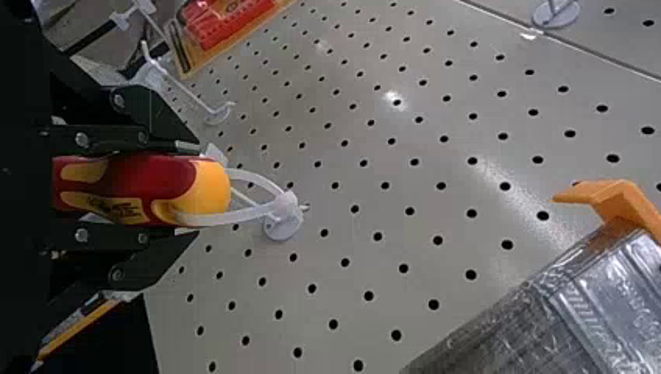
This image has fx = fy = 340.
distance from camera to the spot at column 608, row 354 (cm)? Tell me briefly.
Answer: 9.5 centimetres from the camera.
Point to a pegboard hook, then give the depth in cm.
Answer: column 282, row 223, 26.7 centimetres
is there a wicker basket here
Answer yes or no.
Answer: No.
